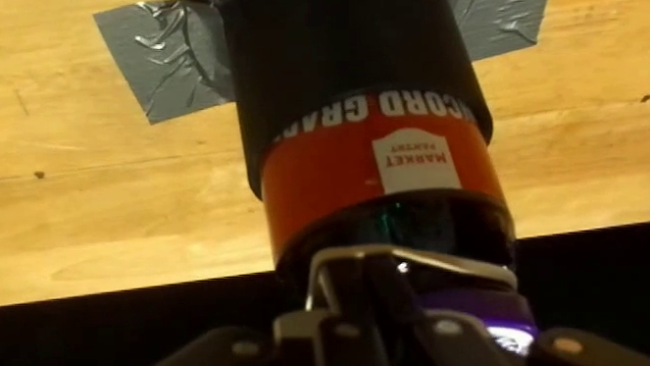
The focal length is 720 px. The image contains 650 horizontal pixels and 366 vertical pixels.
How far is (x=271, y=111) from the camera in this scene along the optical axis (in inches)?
8.47

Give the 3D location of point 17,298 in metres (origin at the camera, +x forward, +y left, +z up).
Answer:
(0.431, 0.194, -0.073)

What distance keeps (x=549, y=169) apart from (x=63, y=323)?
50.0 centimetres

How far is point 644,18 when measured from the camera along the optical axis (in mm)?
318

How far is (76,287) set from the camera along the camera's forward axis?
0.438m

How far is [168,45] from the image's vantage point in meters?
0.268

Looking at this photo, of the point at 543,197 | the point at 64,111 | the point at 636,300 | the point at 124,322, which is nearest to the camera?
the point at 64,111

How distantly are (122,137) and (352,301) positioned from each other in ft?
0.669

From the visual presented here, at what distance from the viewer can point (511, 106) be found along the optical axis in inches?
14.14

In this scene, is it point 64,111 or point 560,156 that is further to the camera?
point 560,156

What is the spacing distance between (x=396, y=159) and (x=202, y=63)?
0.115 metres

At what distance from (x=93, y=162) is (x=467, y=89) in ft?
0.602

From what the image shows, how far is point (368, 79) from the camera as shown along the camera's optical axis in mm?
207

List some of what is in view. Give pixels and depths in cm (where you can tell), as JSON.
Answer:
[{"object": "black flared holder", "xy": [341, 9], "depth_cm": 21.7}, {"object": "thin tan rubber band", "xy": [452, 262]}]

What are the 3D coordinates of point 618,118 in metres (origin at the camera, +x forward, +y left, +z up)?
(0.389, -0.146, 0.033)

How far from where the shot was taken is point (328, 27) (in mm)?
215

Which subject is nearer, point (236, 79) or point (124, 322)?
point (236, 79)

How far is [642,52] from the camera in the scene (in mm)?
340
